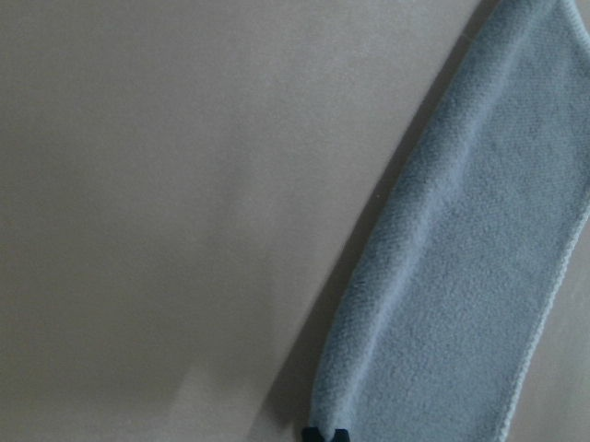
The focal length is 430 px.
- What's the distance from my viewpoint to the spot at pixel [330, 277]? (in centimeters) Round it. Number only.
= 17
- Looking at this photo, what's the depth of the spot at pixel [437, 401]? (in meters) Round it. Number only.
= 0.19
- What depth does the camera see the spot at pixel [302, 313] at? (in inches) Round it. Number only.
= 7
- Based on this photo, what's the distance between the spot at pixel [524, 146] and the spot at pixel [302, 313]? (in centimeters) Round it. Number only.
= 14
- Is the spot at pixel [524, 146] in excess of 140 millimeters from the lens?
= Yes
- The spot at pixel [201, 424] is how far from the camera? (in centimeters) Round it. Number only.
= 15
